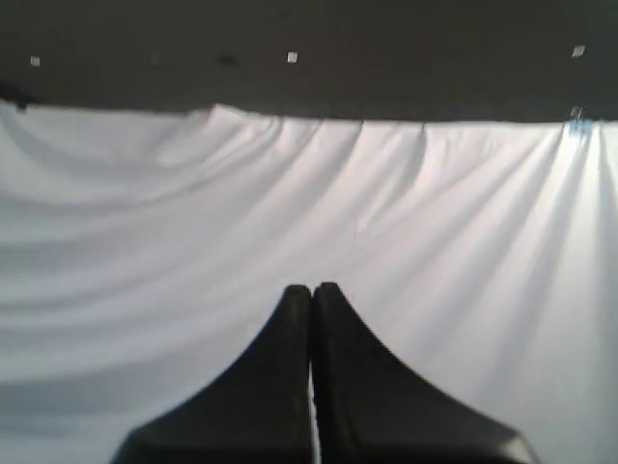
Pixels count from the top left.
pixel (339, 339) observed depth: 3.4 inches
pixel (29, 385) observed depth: 19.0 inches
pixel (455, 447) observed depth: 2.0 inches
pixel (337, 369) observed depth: 3.0 inches
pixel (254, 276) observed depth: 21.3 inches
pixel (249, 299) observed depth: 20.9 inches
